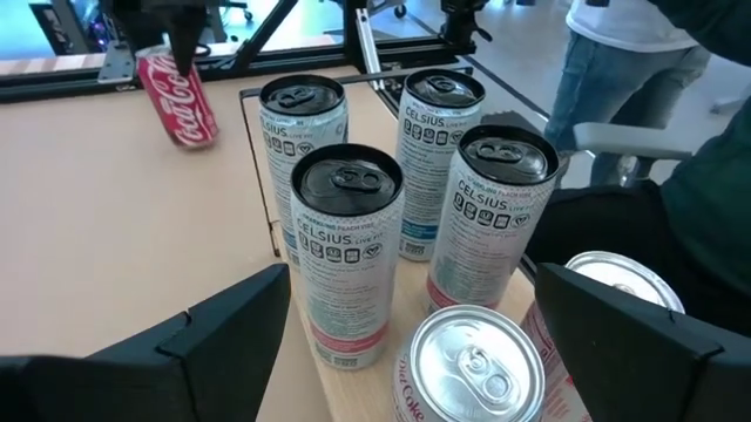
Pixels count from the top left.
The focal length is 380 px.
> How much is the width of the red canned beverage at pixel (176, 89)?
0.068m
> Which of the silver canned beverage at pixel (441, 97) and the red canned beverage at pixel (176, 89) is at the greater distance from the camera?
the red canned beverage
